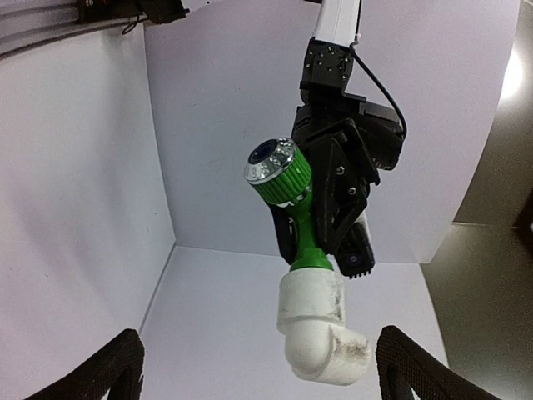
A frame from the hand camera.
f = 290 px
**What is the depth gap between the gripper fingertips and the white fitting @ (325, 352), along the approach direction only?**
~1.6 cm

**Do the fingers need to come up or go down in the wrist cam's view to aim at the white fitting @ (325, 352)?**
down

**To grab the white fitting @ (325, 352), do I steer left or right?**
right

